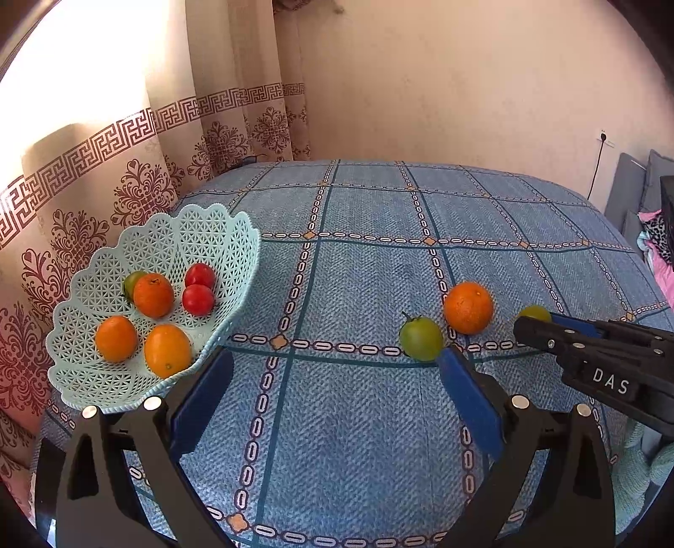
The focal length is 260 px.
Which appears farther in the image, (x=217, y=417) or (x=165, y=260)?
(x=165, y=260)

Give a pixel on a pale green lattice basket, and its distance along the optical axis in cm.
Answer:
(211, 236), 23.4 cm

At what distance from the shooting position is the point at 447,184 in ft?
1.24

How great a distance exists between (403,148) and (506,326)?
101.5 cm

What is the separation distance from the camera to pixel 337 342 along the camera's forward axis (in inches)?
7.05

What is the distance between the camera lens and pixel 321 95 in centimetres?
88.4

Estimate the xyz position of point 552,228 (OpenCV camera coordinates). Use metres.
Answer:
(0.309, -0.068, 0.267)

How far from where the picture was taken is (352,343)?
0.585ft

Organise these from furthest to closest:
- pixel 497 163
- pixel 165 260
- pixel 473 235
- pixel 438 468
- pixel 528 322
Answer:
pixel 497 163
pixel 473 235
pixel 165 260
pixel 528 322
pixel 438 468

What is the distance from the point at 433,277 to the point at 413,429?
5.41 inches

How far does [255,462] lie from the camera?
117 mm

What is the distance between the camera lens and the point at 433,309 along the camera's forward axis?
0.20m

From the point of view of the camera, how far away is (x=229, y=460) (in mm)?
116

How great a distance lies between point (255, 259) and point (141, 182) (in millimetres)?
304

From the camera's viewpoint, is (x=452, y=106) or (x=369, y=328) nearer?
(x=369, y=328)

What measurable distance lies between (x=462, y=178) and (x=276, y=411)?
452 mm

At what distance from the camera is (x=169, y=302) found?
19.0 cm

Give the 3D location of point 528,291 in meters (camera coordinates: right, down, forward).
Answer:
(0.188, 0.014, 0.200)

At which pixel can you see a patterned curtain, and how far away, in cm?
[148, 160], 29.4 cm
